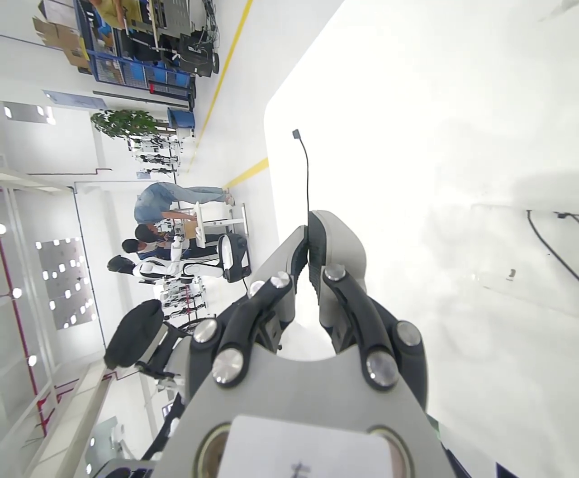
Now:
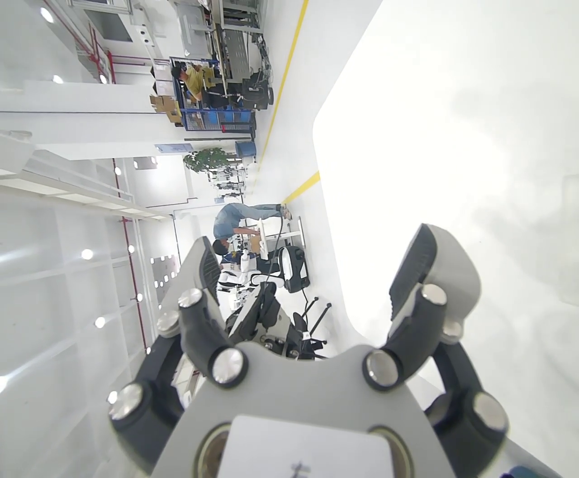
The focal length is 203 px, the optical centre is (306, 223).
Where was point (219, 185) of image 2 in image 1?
[143, 157]
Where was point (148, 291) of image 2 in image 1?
[32, 284]
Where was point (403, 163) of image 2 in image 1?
[351, 168]
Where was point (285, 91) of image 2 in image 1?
[234, 62]
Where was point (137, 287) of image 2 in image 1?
[12, 279]
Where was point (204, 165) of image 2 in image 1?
[123, 130]
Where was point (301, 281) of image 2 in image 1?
[242, 271]
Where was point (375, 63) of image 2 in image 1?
[332, 64]
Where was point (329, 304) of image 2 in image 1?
hidden
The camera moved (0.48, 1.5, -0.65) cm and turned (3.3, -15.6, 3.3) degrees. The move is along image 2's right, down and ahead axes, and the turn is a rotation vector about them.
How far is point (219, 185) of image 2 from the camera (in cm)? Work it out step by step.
Match in image 1: (143, 157)
Lens distortion: small
Without the rotation = (143, 157) rotated by (-3.3, 15.6, -3.3) degrees = (218, 185)
Shift in x = 218 - 219 = -1 px, too small to triangulate
Estimated depth ≈ 595.4 cm
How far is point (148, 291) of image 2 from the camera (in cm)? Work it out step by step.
Match in image 1: (32, 284)
Lens distortion: too large to triangulate
Estimated depth ≈ 582.0 cm
